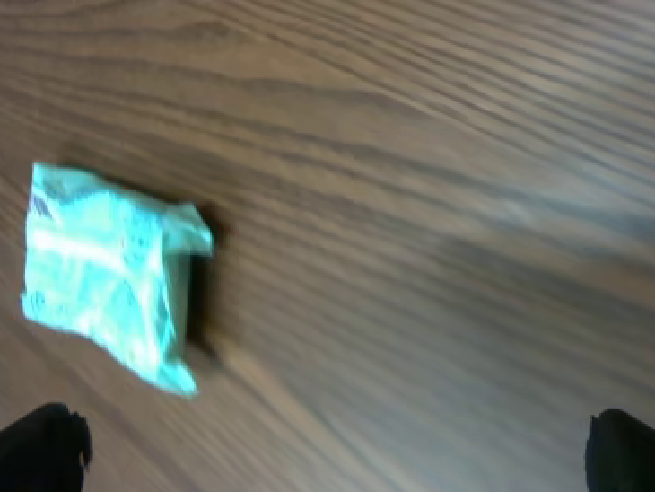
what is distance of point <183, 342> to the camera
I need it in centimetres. It's roughly 24.1cm from the lens.
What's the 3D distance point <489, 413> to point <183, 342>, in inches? Somewhere around 4.8in.
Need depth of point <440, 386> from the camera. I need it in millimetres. Roughly 204mm from the viewpoint.
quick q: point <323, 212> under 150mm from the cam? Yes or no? no
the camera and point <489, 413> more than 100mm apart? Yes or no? yes
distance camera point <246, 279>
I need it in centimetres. Estimated at 24.3cm.
